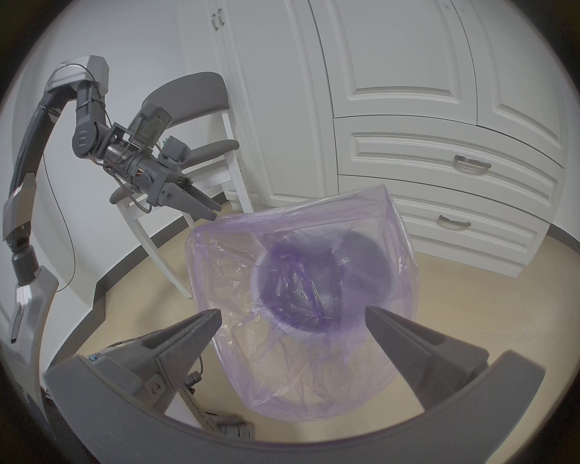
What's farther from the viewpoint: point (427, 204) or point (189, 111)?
Point (189, 111), it's more distant.

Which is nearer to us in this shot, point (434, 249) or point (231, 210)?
That's point (434, 249).

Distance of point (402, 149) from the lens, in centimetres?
Depth: 34.1 centimetres.

